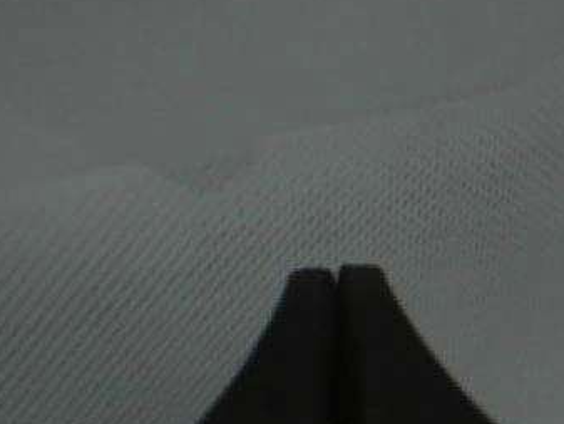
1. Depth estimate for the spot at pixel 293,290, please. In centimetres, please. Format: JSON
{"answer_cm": 11.1}
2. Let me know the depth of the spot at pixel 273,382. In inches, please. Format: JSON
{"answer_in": 3.5}
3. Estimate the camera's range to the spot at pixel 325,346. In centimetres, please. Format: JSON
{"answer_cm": 9.8}
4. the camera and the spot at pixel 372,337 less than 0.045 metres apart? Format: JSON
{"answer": false}
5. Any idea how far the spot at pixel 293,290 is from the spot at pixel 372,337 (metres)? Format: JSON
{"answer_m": 0.017}
